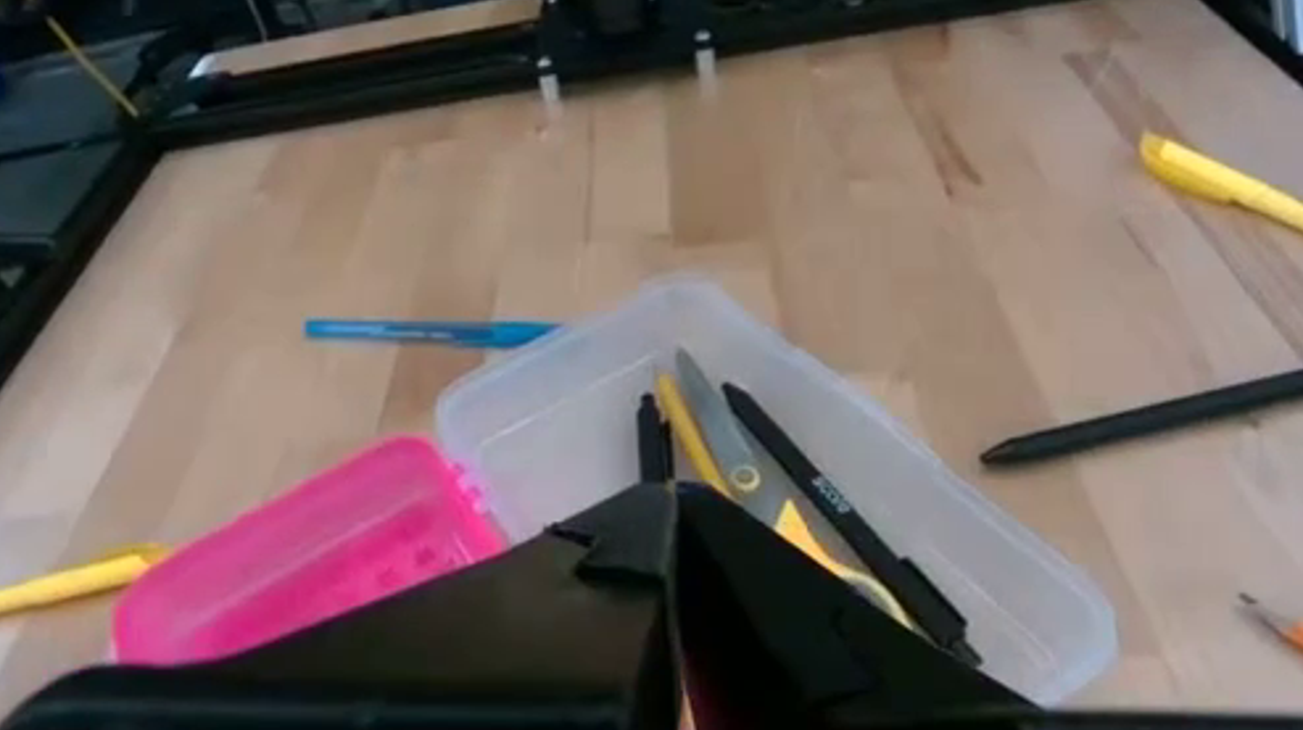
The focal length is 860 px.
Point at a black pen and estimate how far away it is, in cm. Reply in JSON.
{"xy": [898, 565], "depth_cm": 28.2}
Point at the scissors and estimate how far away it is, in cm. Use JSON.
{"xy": [697, 412], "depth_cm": 34.9}
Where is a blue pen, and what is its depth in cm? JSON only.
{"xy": [491, 336], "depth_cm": 41.9}
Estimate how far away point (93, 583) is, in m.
0.35
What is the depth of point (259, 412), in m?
0.42
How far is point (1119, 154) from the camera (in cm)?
42.4
